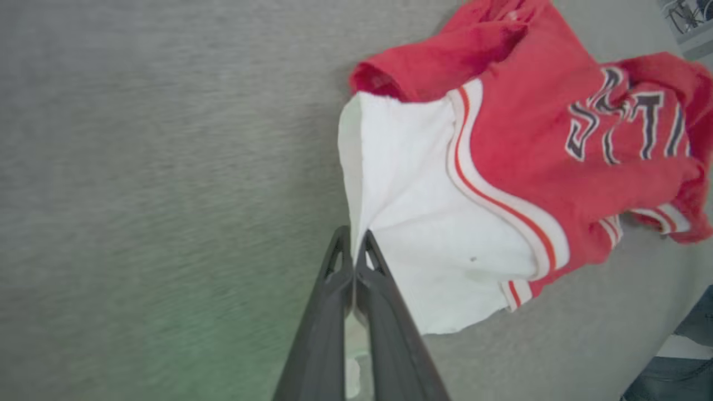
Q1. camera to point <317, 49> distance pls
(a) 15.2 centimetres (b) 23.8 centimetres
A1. (a)

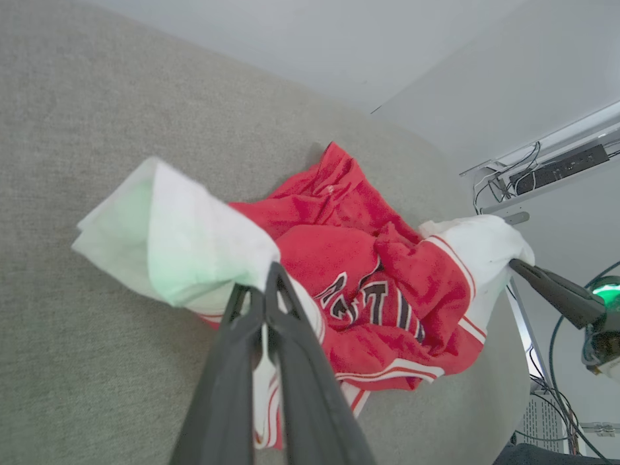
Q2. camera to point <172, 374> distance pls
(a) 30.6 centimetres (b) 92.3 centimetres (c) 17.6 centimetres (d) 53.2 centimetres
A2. (c)

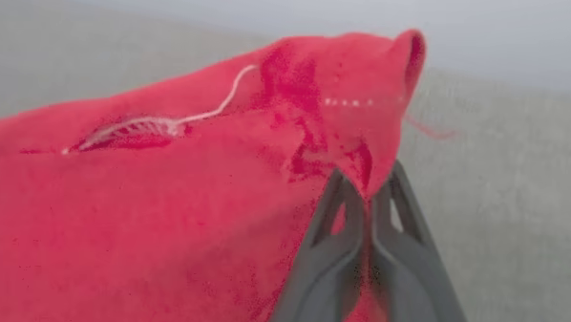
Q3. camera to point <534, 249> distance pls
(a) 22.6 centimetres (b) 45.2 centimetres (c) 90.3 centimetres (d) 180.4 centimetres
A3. (a)

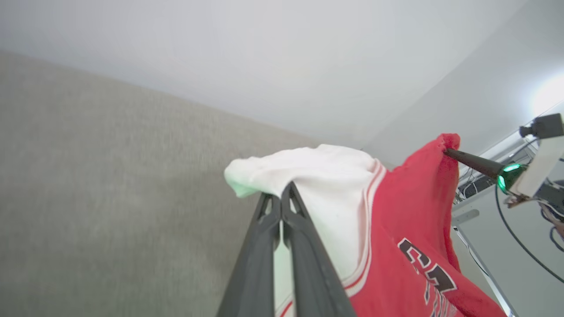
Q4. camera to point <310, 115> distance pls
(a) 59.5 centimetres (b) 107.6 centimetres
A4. (a)

